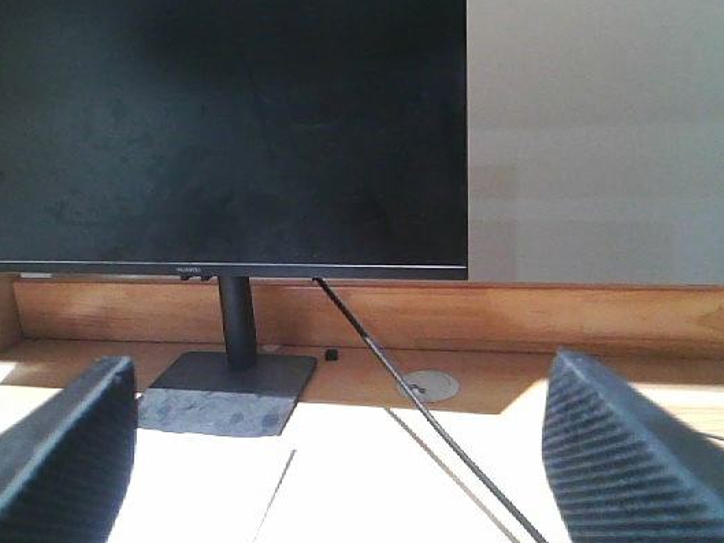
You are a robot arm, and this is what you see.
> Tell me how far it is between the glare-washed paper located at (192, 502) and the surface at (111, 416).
Estimated: 20.0 inches.
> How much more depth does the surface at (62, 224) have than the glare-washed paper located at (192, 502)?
It's 4.2 inches deeper.
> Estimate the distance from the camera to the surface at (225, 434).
Close to 26.5 inches.
